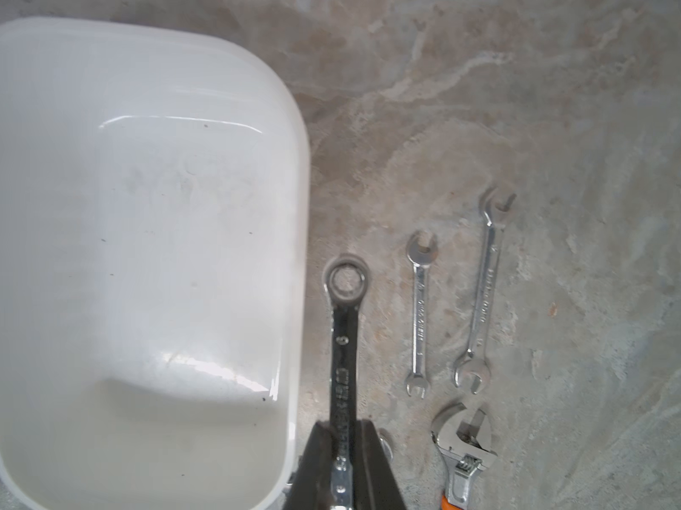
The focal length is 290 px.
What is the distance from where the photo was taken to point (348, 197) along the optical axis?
0.688 feet

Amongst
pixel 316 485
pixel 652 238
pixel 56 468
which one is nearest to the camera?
pixel 316 485

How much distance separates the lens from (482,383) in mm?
232

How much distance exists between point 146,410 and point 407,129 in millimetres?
279

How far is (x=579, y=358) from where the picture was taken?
23.6 cm

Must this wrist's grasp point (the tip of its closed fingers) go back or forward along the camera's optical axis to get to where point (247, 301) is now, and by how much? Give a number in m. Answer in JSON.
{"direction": "forward", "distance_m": 0.118}

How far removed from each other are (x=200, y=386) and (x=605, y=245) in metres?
0.336

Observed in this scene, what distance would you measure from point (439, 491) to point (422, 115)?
0.291 meters

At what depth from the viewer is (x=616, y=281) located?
23.0cm

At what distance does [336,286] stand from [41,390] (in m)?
0.223

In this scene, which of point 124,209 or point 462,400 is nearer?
point 124,209

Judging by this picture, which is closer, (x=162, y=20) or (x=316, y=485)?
(x=316, y=485)

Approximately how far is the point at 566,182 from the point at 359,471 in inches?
9.71

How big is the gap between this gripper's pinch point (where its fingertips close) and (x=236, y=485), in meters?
0.146

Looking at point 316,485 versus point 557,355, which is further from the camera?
point 557,355

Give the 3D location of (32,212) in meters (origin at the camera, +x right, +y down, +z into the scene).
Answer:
(-0.186, -0.024, 0.175)

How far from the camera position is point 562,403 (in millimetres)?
240

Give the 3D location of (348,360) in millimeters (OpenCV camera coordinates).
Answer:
(2, 29, 84)

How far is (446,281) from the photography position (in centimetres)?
22.3

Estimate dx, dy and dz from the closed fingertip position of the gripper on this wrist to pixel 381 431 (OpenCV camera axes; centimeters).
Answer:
(3.3, 8.4, 14.0)

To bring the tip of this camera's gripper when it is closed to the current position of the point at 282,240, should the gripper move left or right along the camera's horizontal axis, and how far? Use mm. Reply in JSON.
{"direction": "left", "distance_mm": 44}

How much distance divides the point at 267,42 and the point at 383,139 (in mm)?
98

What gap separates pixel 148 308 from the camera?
20.9cm

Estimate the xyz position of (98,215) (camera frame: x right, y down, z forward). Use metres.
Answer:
(-0.166, -0.025, 0.199)

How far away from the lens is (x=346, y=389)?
0.085 meters

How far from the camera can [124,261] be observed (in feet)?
0.669

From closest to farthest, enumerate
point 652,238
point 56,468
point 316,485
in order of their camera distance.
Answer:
point 316,485 → point 56,468 → point 652,238
